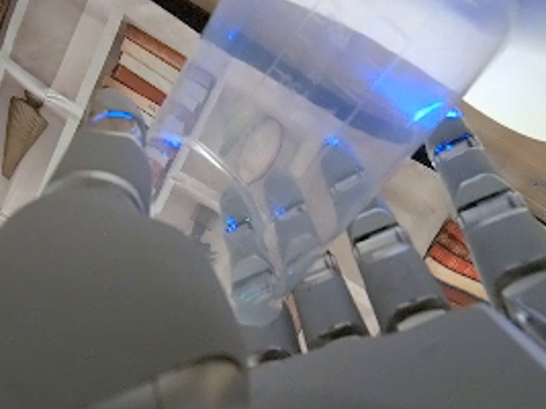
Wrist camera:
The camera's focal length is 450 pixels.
The camera is separated from pixel <168, 84> by 67.4 cm.
From where the picture was taken, pixel <21, 3> is about 67.0 cm away.
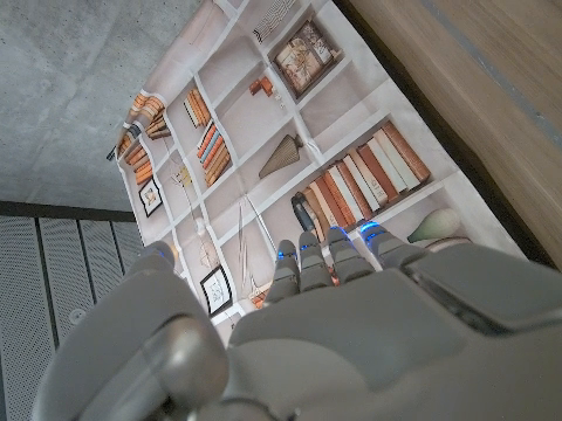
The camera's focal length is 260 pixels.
The camera is separated from pixel <94, 115> by 102.4 cm.
From where the picture was taken, pixel <528, 111> is about 30.6 cm away.
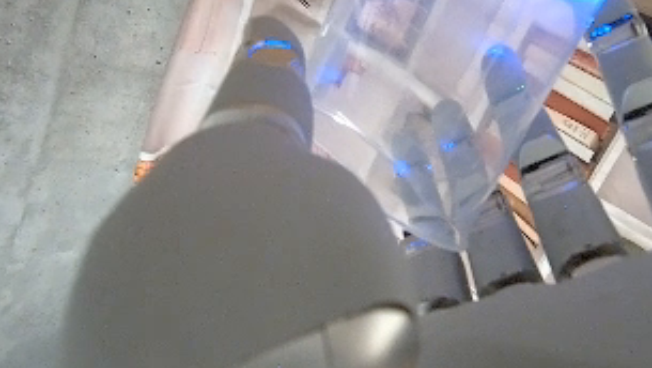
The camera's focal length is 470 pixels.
The camera is separated from pixel <33, 242> by 117.5 cm.
From where the picture was taken, pixel <154, 46> is about 111.1 cm away.
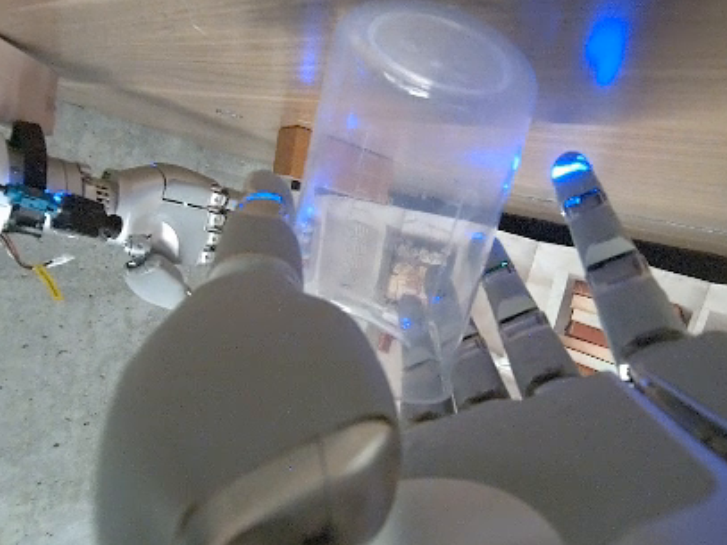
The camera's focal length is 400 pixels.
The camera is separated from pixel <240, 2> by 13.8 cm.
From where the picture was taken, pixel <8, 93> is about 30.4 cm away.
